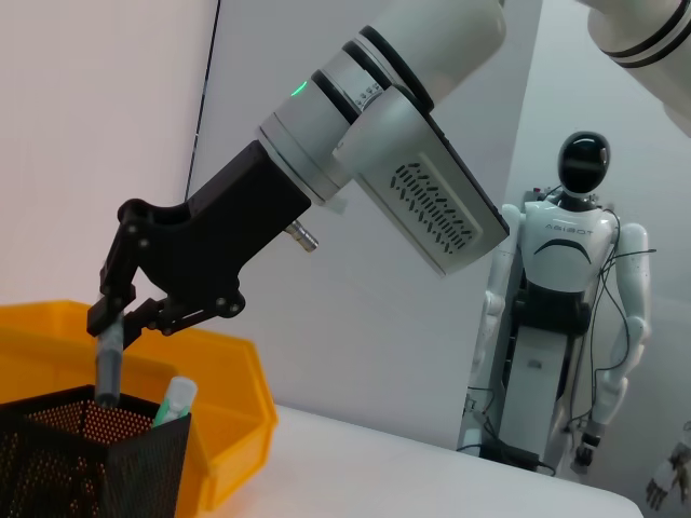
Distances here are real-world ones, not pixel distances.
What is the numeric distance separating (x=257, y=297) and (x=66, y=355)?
413 mm

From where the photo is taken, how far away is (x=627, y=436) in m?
2.60

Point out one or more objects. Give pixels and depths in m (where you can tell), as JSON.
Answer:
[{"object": "white-and-green glue tube", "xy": [174, 403], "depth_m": 0.355}, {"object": "grey art knife", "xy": [109, 372]}]

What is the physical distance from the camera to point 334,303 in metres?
0.82

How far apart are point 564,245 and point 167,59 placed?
178.9 cm

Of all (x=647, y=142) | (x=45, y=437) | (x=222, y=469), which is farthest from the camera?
(x=647, y=142)

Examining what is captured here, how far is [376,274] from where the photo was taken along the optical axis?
2.664 feet

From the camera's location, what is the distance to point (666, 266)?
101.26 inches

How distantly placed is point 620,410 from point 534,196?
2.978 ft

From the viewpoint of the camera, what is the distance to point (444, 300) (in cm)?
79.5

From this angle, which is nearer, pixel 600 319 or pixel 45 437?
pixel 45 437

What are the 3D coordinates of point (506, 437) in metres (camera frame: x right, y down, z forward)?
(0.641, 0.670, 2.519)

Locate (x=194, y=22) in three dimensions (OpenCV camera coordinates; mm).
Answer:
(-175, -292, 807)

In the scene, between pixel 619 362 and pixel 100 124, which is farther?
pixel 619 362

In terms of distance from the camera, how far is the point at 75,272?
69.3 cm

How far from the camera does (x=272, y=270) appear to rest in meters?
0.84

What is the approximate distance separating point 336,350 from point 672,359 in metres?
2.19

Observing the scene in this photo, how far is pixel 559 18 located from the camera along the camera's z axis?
8.672 ft
